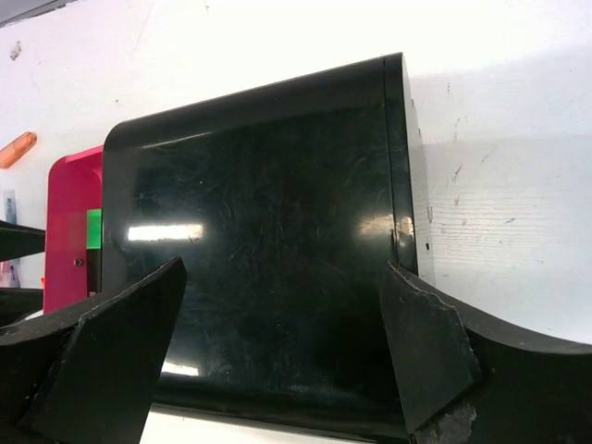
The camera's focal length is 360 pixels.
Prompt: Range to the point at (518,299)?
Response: Approximately 29.5 centimetres.

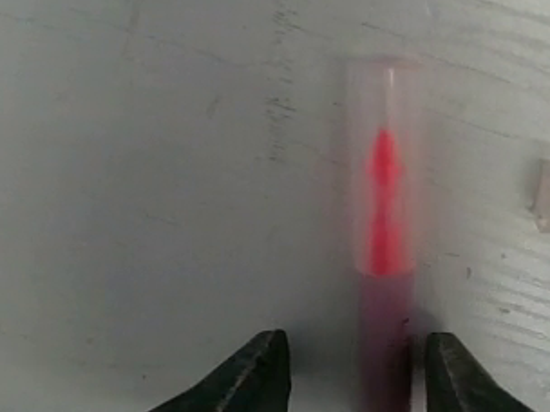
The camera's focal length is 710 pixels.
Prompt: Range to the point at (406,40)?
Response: Approximately 13.0 centimetres.

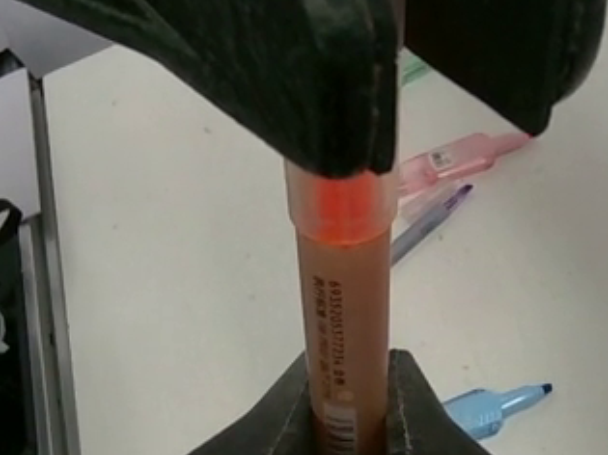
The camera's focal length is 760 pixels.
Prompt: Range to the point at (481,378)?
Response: Approximately 42.7 centimetres.

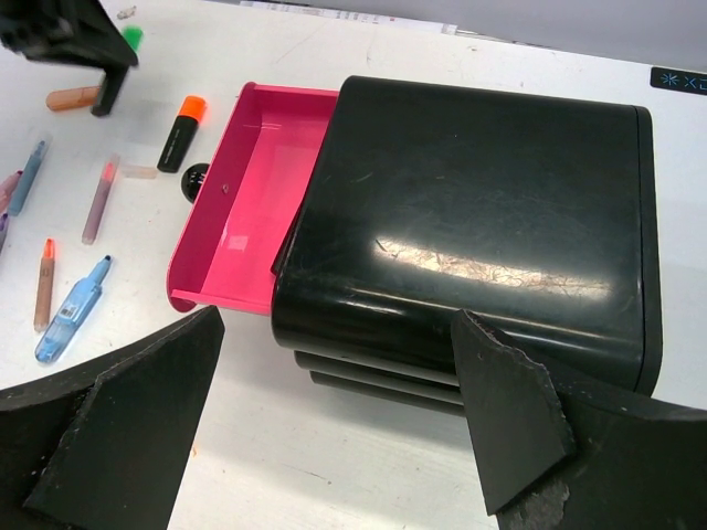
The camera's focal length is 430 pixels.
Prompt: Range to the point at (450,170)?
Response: Approximately 24.7 centimetres.

